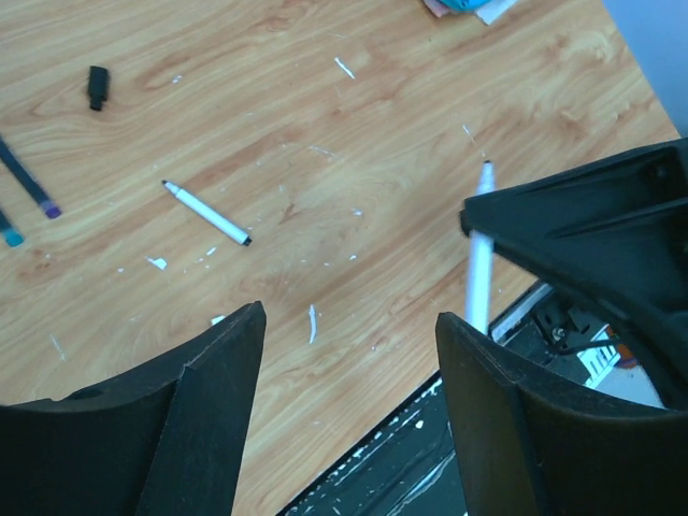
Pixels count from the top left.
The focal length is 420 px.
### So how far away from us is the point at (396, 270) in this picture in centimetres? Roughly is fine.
40

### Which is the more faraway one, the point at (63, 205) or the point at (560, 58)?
point at (560, 58)

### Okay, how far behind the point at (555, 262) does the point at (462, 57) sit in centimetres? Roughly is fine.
29

